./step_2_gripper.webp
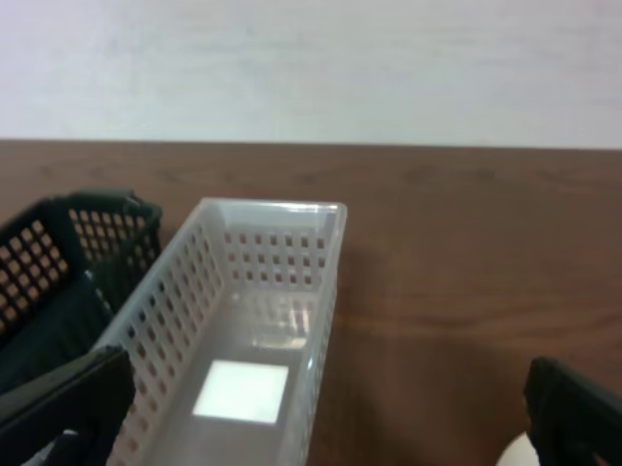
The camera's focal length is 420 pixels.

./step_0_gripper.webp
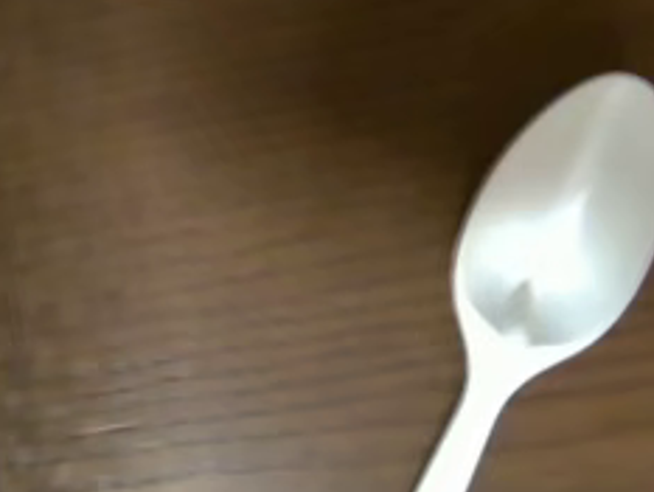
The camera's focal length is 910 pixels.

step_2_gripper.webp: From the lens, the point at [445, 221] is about 44.7 cm away.
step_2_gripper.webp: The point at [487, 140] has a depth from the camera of 57.7 cm.
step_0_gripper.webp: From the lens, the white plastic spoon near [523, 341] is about 20.3 cm away.
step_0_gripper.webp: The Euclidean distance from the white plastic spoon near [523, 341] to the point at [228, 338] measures 6.3 cm.
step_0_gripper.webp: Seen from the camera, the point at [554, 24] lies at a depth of 20.7 cm.
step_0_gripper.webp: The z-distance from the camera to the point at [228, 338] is 20.3 cm.
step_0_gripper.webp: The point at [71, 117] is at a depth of 20.1 cm.
